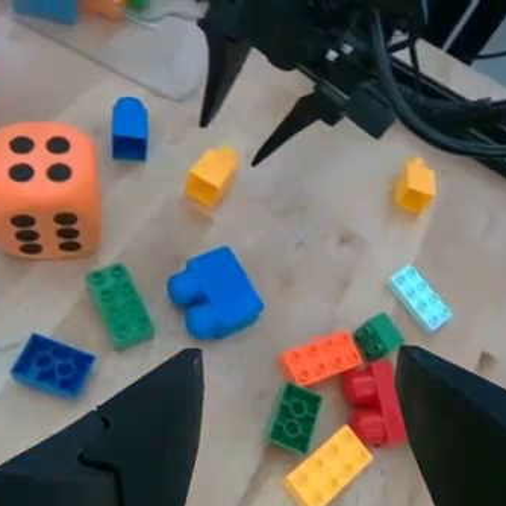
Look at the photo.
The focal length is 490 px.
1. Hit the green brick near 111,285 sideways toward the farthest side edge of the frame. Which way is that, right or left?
right
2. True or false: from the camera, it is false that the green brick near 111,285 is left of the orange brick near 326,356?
false
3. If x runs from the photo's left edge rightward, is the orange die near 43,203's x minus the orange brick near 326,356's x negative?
yes
